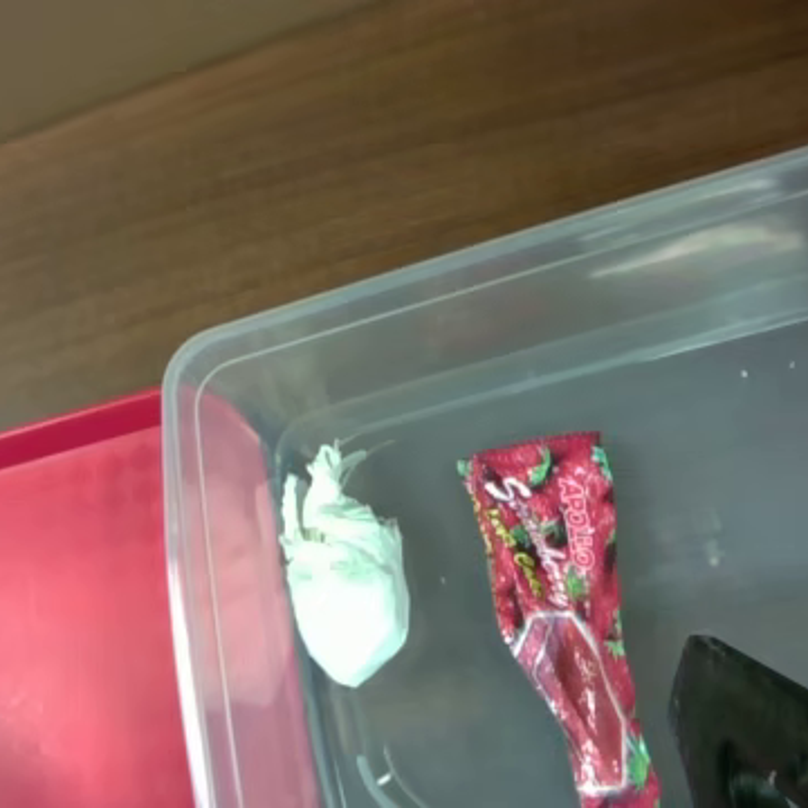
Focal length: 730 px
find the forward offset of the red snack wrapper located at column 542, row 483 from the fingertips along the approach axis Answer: 17.3 cm from the fingertips.
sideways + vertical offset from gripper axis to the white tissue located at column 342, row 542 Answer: In the gripper's own frame, pointing the fingers straight at the white tissue located at column 342, row 542 calls for a shift of 0.6 cm to the right and 9.1 cm down.
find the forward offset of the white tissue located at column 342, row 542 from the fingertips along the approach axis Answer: 15.6 cm from the fingertips.
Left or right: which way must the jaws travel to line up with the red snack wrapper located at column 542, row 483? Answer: Should be right.
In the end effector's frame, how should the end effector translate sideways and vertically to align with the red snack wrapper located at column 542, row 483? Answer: Go 8.4 cm to the right and 7.5 cm down.
